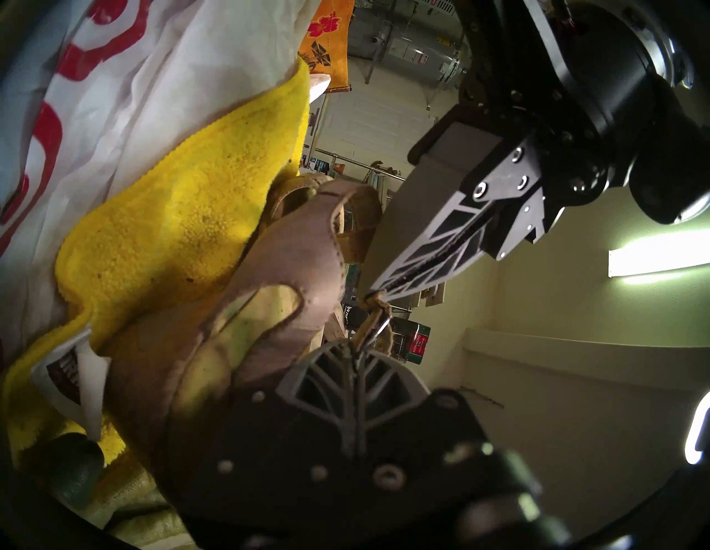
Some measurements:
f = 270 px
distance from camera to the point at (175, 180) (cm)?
9.6 cm
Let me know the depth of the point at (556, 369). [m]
1.711 m
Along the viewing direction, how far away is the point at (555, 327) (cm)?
215.0 cm
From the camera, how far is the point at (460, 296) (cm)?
277.9 cm
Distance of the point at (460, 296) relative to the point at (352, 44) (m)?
3.185 m
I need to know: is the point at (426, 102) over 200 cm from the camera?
yes
